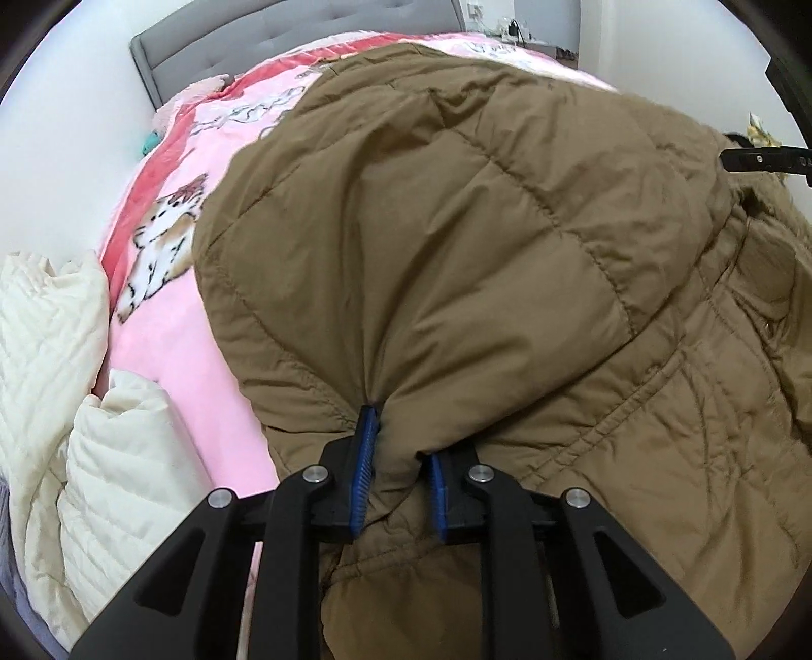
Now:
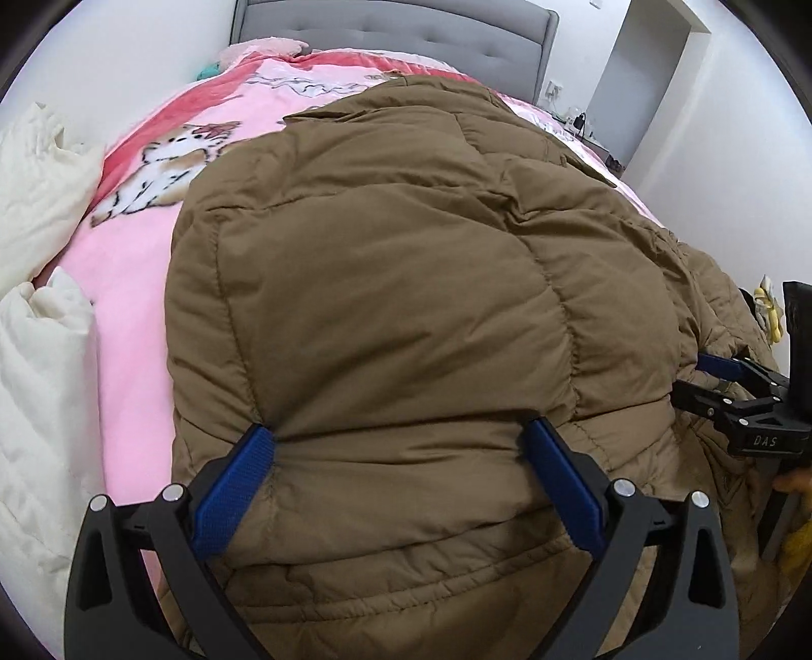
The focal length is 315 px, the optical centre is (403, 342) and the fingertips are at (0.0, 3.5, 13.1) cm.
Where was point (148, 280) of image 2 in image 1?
[196, 340]
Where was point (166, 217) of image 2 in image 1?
[184, 284]
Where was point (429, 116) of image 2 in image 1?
[370, 96]
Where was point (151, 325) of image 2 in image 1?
[215, 373]
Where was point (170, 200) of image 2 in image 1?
[181, 268]
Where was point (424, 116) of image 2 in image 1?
[365, 98]
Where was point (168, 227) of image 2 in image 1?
[191, 290]
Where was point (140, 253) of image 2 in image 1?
[177, 323]
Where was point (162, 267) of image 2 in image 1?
[202, 324]
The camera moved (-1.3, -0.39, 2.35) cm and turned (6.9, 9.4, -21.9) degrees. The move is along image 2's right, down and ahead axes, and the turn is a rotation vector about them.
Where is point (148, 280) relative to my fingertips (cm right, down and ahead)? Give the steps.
In image 1: (196, 340)
Lens distortion: too large to triangulate
Depth by eye ≈ 15.3 cm
Right of the camera ≈ -16.8 cm
Down from the camera ≈ -4.1 cm
From the fingertips = (right, down, depth) - fingertips = (-16.8, -4.1, 15.3) - (0.0, 3.5, 13.1) = (-16.8, -7.6, 2.2) cm
If I closed now, would that point be between the fingertips? no
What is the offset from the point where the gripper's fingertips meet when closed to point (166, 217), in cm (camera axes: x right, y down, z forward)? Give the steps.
In image 1: (184, 284)
Lens distortion: too large to triangulate
Depth by eye ≈ 18.8 cm
Right of the camera ≈ -19.6 cm
Down from the camera ≈ -10.3 cm
From the fingertips = (right, down, depth) - fingertips = (-19.6, -10.3, 18.8) - (0.0, 3.5, 13.1) = (-19.6, -13.8, 5.7) cm
If I closed now, would that point be between the fingertips? no
